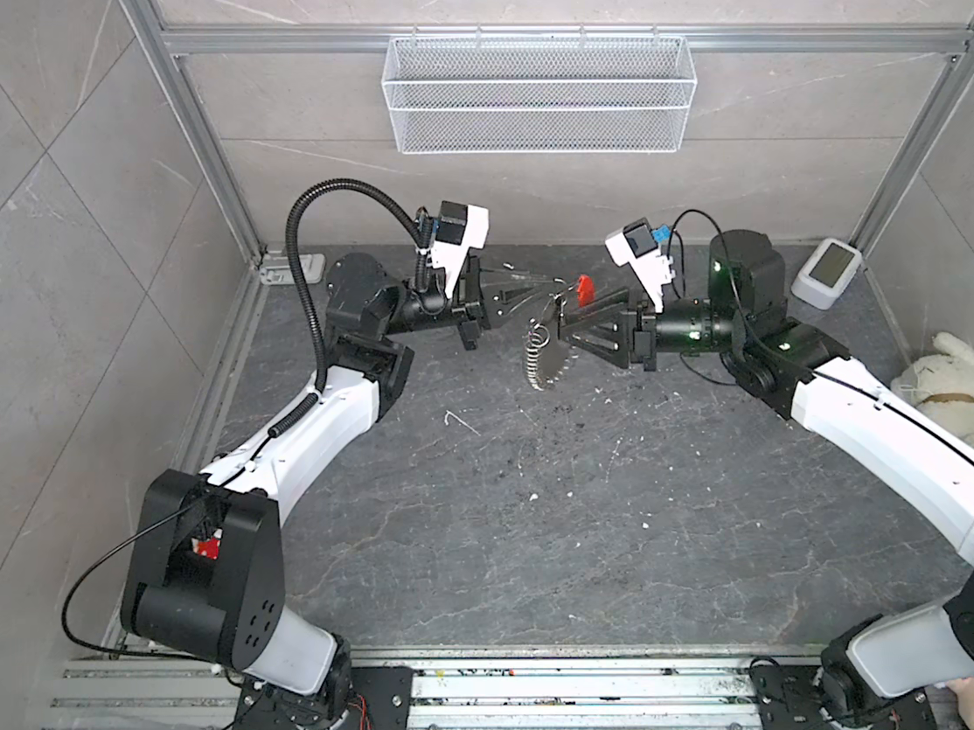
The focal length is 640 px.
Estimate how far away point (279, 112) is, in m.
1.050
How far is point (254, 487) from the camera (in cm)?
46.6
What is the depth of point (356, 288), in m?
0.591
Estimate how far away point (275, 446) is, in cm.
50.8
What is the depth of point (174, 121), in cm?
101.6
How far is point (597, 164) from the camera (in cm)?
113.7
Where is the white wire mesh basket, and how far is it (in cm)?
(437, 101), 96.3 cm
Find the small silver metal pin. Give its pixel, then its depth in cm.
(448, 413), 100.2 cm
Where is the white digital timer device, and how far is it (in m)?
(821, 282), 1.127 m
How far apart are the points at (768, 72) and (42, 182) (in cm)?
100.2
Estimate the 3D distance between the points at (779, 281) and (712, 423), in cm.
45.4
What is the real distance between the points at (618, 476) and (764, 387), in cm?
41.0
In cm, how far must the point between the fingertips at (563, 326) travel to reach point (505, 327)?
6.6
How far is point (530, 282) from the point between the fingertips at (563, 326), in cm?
7.6
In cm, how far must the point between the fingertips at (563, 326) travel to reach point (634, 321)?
9.2
